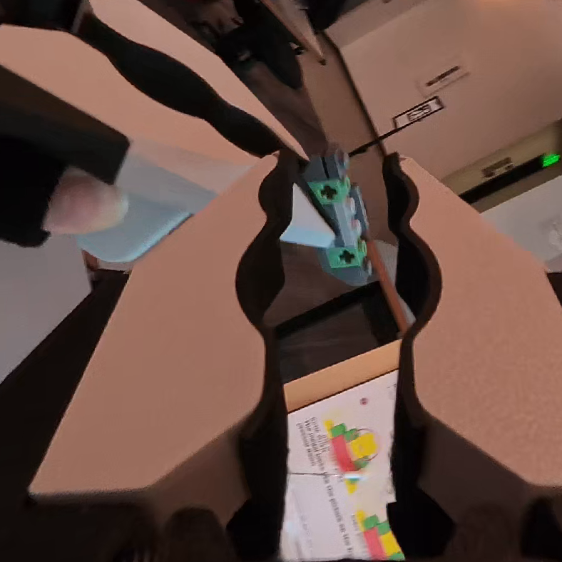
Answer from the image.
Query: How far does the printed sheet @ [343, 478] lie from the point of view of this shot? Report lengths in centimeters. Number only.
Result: 58.0
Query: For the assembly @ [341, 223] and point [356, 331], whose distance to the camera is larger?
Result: point [356, 331]
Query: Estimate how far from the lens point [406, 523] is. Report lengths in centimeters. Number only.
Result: 54.4
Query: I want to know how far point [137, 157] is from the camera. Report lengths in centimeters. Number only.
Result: 14.2
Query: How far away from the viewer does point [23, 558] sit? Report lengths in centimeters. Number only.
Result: 6.5
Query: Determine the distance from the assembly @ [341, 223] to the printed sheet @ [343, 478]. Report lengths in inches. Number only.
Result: 18.0
